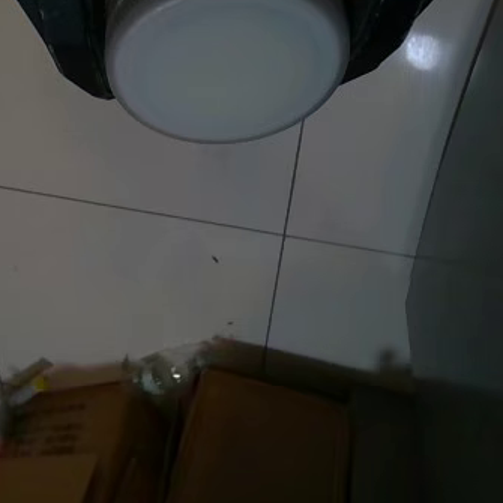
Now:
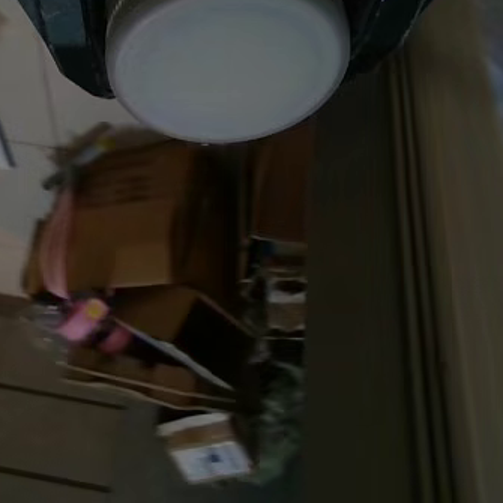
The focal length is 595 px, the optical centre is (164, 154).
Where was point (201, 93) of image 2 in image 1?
moved
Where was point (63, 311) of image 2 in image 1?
out of view
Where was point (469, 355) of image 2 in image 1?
out of view
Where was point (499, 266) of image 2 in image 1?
out of view
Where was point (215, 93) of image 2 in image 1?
moved
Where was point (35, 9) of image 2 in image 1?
on the gripper
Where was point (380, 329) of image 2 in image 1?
out of view
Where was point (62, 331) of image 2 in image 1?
out of view
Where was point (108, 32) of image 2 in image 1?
on the gripper
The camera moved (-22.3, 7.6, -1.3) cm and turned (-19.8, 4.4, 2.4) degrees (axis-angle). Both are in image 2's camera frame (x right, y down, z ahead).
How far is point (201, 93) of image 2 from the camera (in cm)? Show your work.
Match in image 1: it moved, so can't triangulate
Depth ≈ 8.5 cm
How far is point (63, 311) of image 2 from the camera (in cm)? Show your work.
Match in image 1: out of view, so can't triangulate
Depth ≈ 127.5 cm
